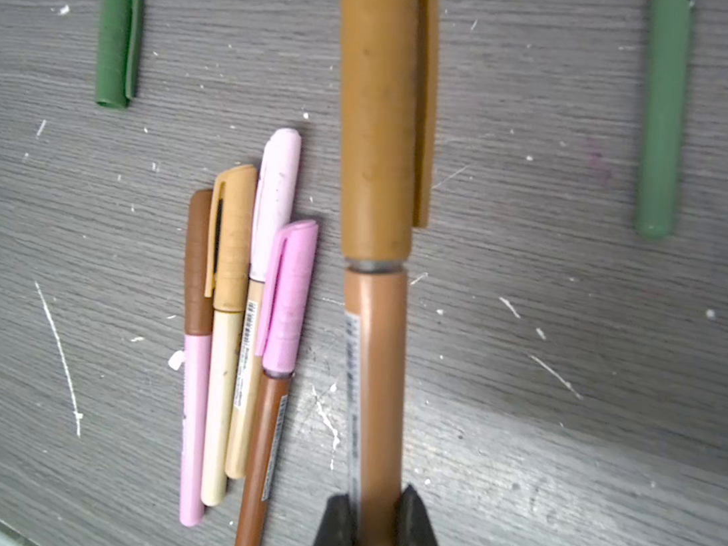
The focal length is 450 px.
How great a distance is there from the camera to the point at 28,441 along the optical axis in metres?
0.24

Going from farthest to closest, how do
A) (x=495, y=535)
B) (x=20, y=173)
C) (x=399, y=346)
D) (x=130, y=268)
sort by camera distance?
(x=20, y=173) → (x=130, y=268) → (x=495, y=535) → (x=399, y=346)

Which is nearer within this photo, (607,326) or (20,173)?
(607,326)

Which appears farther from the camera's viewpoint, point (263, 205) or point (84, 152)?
point (84, 152)

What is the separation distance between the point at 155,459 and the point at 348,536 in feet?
0.55

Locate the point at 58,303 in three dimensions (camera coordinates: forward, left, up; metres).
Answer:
(0.235, 0.157, -0.014)

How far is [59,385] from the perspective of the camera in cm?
23.6

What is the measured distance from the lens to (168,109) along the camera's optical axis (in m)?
0.21

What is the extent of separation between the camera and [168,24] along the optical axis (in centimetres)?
20.8

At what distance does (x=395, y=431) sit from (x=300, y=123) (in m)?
0.14

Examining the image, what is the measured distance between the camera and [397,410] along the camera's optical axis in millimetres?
84

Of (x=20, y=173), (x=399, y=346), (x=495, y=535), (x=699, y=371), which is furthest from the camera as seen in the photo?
(x=20, y=173)

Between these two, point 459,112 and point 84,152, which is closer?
point 459,112

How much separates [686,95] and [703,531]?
13.2 cm

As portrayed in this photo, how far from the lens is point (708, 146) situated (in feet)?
0.46

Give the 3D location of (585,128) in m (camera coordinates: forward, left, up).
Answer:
(0.151, -0.076, 0.047)

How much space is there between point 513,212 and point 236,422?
136mm

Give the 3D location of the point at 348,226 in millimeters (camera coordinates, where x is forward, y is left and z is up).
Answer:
(78, 3, 8)

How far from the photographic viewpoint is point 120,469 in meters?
0.22

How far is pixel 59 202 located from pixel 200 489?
15.3cm

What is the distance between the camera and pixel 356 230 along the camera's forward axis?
0.251ft

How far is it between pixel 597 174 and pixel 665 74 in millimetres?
33

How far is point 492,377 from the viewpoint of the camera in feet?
0.54
